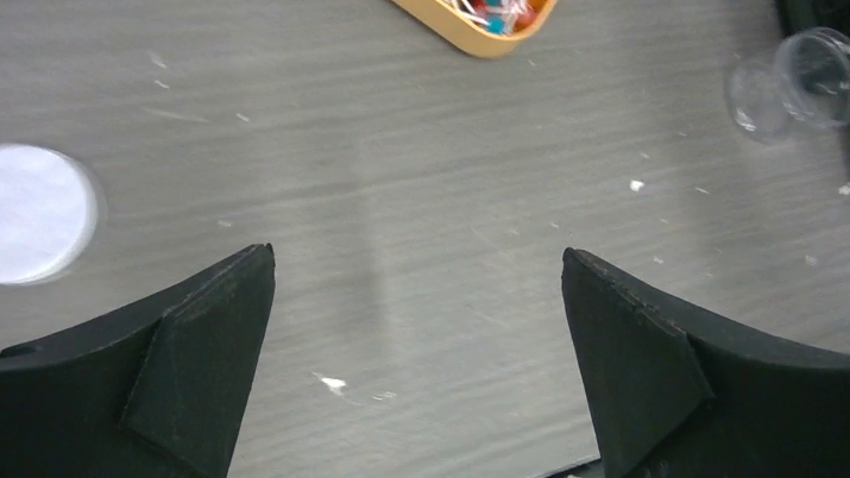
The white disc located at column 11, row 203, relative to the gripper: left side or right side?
Left!

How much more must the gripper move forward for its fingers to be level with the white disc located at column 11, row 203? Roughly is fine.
The white disc located at column 11, row 203 is 11 centimetres ahead.

